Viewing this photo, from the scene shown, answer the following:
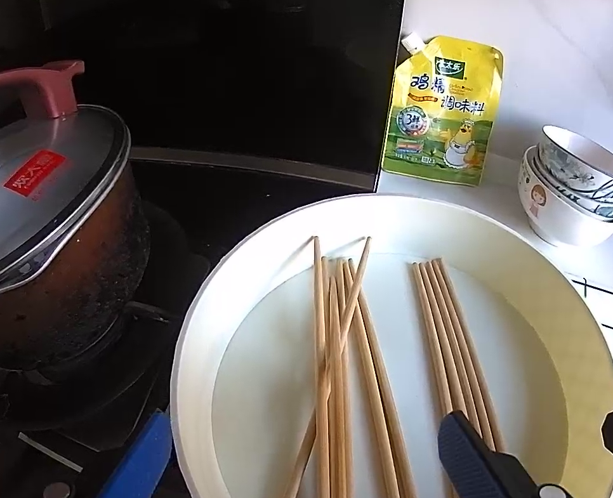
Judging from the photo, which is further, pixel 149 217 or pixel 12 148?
pixel 149 217

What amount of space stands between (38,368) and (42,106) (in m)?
0.183

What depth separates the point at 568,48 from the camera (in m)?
0.322

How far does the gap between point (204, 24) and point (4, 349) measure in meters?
0.342

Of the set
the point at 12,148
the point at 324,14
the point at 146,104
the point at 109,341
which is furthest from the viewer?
the point at 146,104

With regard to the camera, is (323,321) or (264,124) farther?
(264,124)

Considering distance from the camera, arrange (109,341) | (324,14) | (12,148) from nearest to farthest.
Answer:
(12,148), (109,341), (324,14)

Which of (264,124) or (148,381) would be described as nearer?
(148,381)

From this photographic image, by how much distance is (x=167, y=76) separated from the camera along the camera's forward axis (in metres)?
0.395

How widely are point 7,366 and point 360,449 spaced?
236mm

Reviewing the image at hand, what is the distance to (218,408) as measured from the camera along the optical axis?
0.753 feet

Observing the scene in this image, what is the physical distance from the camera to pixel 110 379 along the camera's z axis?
0.768ft

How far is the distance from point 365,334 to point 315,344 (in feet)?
0.121

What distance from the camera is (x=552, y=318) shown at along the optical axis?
0.260m

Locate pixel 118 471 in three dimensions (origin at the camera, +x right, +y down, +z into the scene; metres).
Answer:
(-0.044, 0.050, 0.072)

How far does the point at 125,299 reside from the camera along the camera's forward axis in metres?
0.237

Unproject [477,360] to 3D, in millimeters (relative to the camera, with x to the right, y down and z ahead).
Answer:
(126, 78, 257)

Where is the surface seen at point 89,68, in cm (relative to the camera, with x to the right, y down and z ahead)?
(-26.9, -24.0, 40.1)

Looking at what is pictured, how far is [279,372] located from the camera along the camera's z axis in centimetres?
25.0

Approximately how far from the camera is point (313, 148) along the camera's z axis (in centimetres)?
42.6

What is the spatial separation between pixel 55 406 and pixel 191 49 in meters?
0.359

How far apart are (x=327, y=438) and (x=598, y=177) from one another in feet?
1.079

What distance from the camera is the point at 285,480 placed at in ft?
0.657
